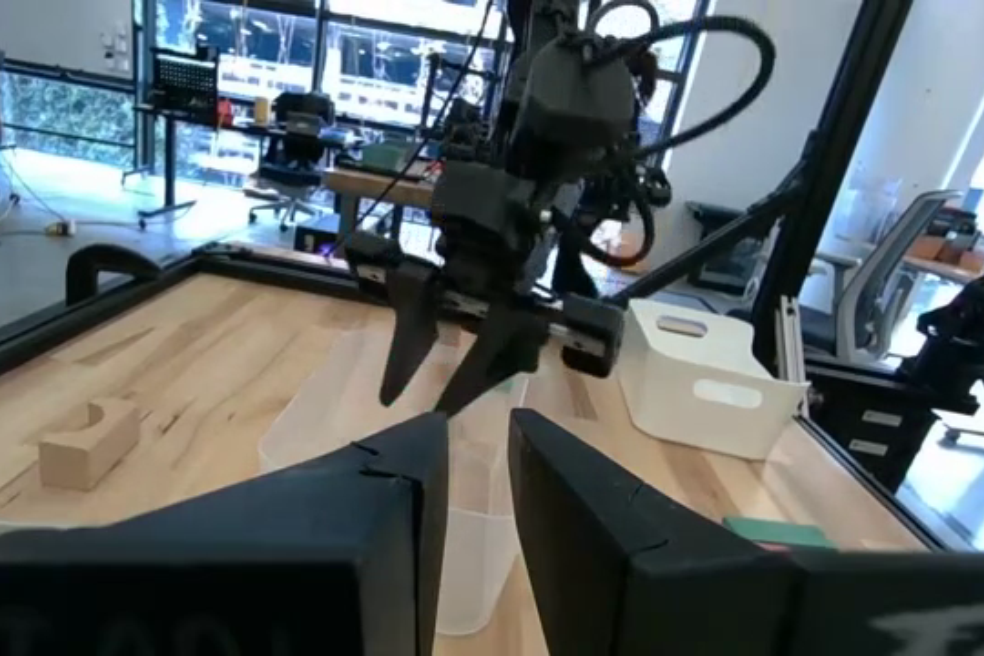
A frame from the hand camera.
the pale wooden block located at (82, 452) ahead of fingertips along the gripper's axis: 20.3 cm
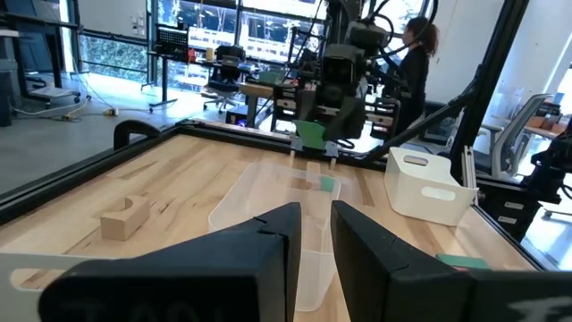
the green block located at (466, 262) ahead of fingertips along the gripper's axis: 25.2 cm
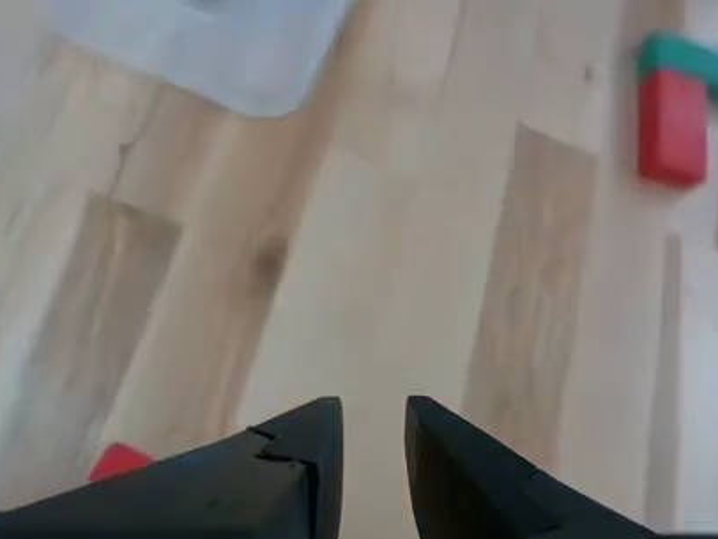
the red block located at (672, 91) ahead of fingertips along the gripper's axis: 23.1 cm
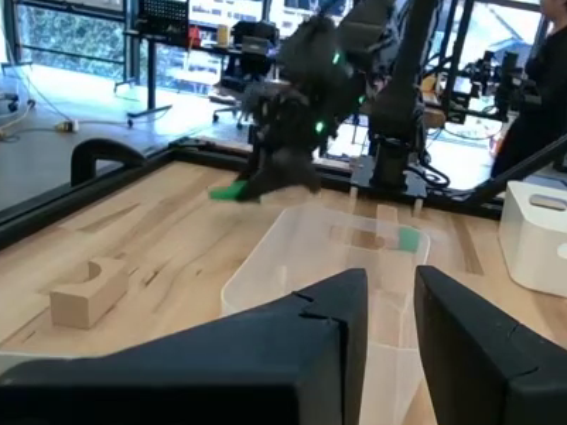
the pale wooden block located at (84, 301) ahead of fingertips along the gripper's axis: 20.3 cm
